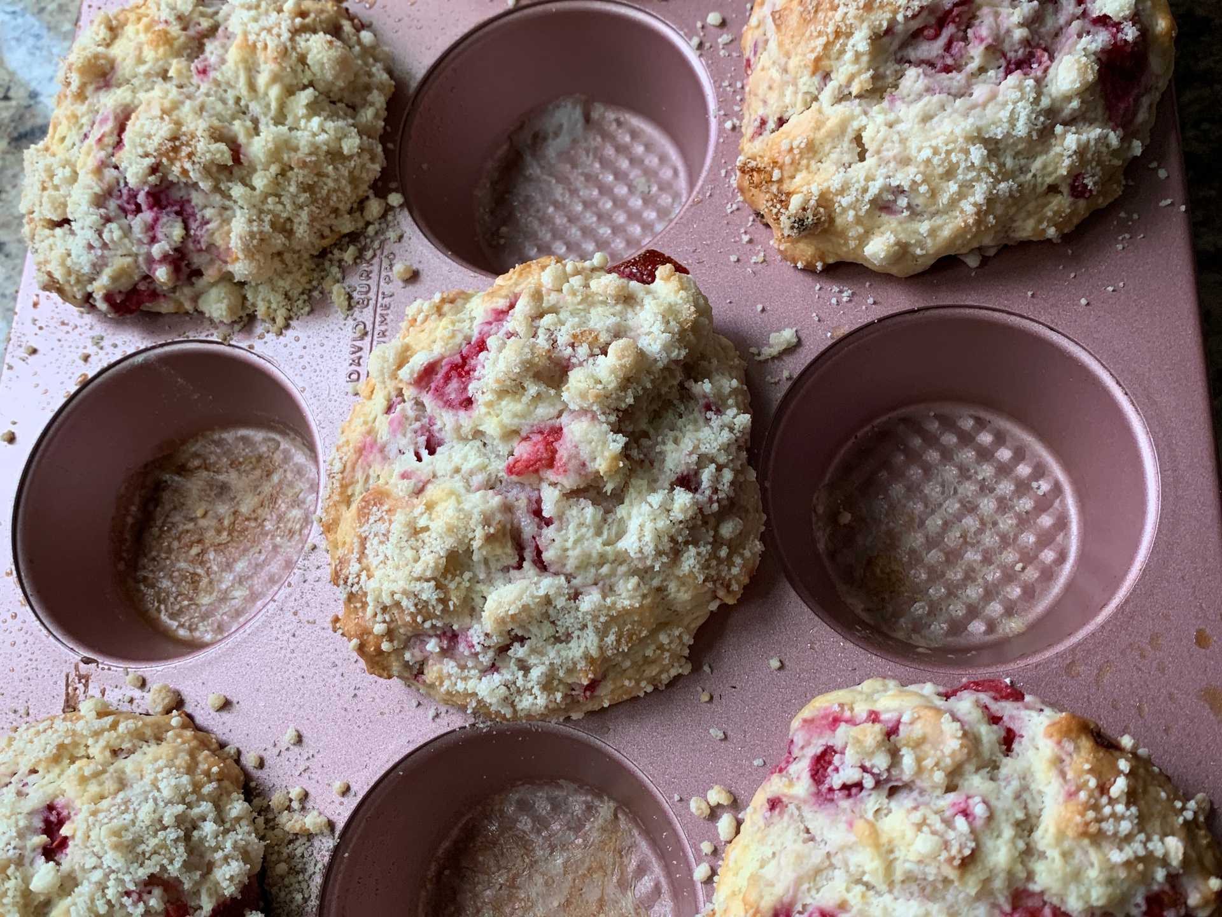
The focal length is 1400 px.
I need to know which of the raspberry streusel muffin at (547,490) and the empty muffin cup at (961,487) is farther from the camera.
empty muffin cup
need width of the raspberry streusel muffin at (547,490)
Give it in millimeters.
84
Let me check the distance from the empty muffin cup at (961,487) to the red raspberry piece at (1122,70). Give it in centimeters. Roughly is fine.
8
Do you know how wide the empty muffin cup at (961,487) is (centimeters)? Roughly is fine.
7
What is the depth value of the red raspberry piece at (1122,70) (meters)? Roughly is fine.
0.24
